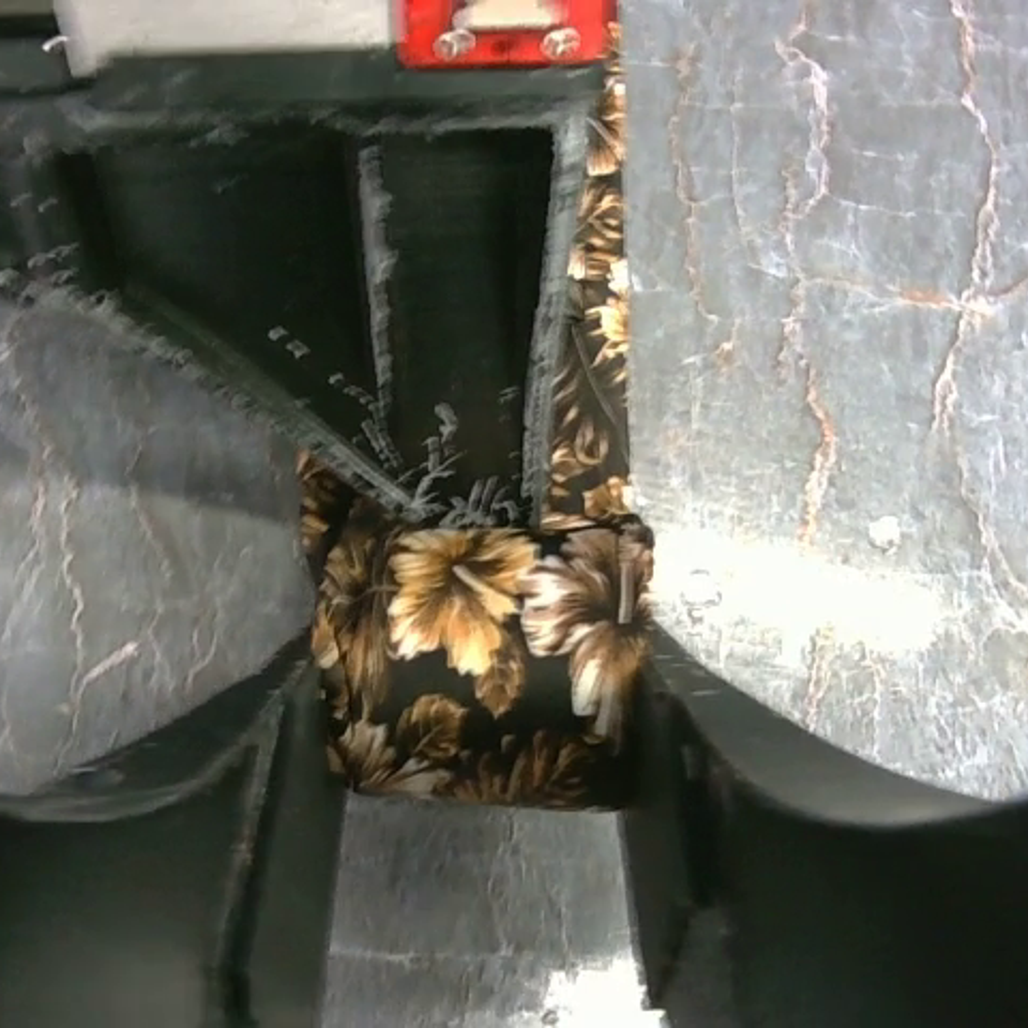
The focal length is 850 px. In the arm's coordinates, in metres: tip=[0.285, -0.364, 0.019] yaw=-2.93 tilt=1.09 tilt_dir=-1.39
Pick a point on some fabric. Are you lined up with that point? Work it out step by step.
Fabric: at (478, 652)
Spot straight below the gripper: (484, 622)
Offset right in the picture: about -0.002 m
Offset up in the picture: about -0.008 m
Picture right, in the arm's axes = (cos(yaw), sin(yaw)) = (cos(-2.93), sin(-2.93)) = (-0.978, -0.210)
Picture up, in the arm's axes = (-sin(yaw), cos(yaw)) = (0.210, -0.978)
Move = offset right * picture right + offset up * picture up = -0.002 * (-0.978, -0.210) + (-0.008) * (0.210, -0.978) = (0.000, 0.008) m
New position = tip + move = (0.285, -0.364) + (0.000, 0.008) = (0.285, -0.356) m
Length of the move = sqrt(0.000^2 + 0.008^2) = 0.008 m
Lined up (within 0.02 m)? 0.008 < 0.02, so yes
